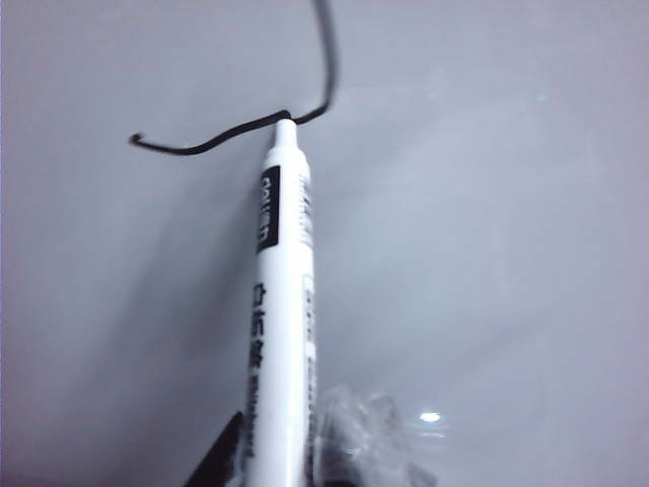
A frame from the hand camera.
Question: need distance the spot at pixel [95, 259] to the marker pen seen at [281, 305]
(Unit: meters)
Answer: around 0.142 m

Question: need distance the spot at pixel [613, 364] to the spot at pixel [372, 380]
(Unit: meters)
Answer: around 0.099 m

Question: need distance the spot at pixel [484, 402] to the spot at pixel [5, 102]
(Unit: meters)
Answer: around 0.244 m

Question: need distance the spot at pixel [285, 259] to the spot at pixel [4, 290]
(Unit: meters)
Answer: around 0.190 m

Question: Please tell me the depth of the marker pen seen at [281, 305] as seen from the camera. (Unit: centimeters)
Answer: around 10.7 cm

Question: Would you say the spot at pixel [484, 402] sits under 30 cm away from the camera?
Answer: yes

